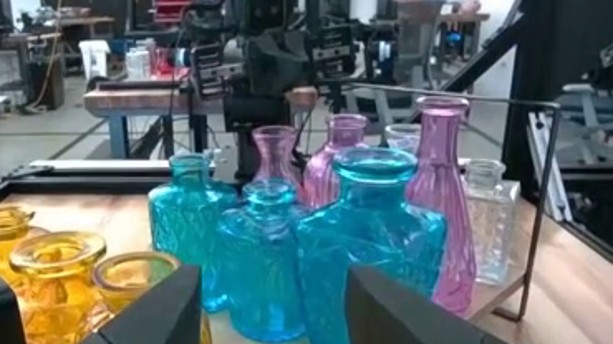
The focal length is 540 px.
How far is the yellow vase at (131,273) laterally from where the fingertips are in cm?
left: 5.2 cm

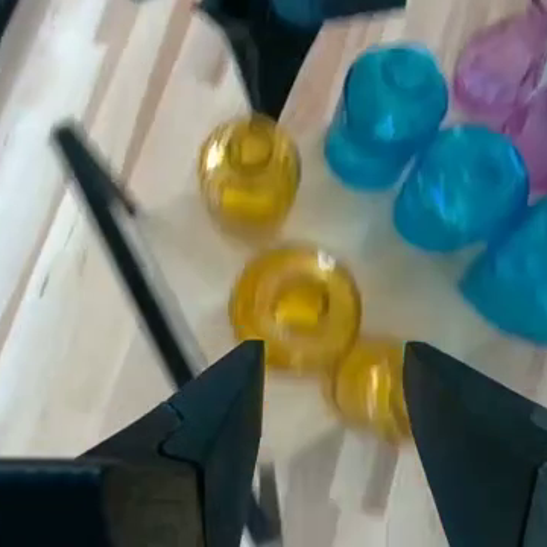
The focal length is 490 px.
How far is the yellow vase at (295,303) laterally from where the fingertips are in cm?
left: 1.1 cm

